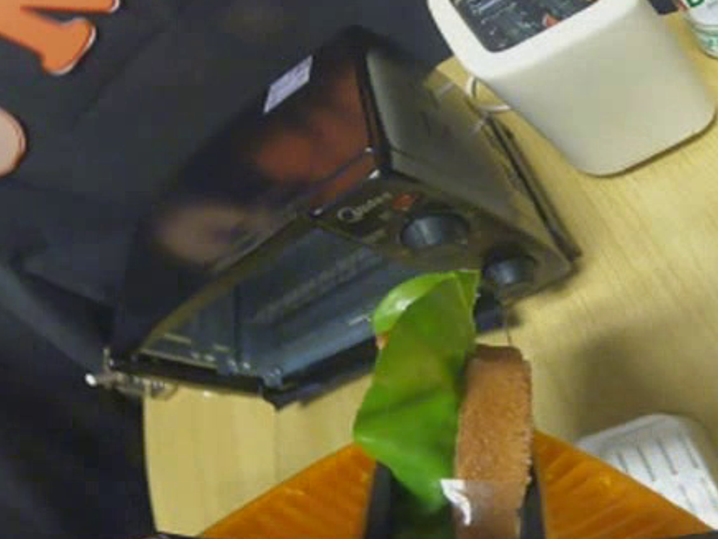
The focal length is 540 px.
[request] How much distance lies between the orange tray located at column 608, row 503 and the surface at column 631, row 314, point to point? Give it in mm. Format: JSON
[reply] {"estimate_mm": 254}
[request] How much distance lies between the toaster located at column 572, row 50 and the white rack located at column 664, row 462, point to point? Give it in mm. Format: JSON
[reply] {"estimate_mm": 263}
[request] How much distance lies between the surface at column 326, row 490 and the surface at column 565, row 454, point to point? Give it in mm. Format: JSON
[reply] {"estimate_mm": 60}
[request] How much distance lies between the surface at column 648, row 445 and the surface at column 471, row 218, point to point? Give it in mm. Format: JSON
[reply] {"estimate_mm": 171}
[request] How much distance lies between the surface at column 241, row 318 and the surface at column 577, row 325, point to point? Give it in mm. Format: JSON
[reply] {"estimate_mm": 358}
